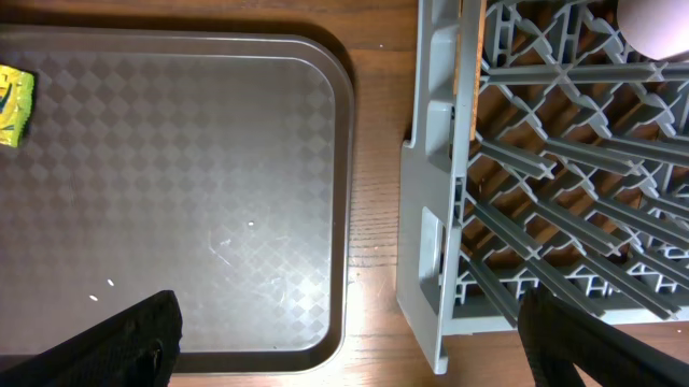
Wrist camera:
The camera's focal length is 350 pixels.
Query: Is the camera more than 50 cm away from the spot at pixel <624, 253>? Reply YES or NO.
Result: NO
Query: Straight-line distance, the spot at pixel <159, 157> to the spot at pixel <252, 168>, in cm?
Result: 7.4 cm
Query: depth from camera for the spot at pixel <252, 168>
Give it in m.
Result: 0.287 m
